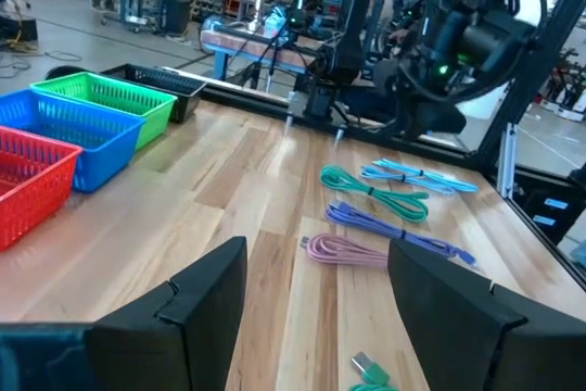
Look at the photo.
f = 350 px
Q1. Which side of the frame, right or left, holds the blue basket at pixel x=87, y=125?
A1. left

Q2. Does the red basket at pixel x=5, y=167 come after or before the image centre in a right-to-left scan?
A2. after

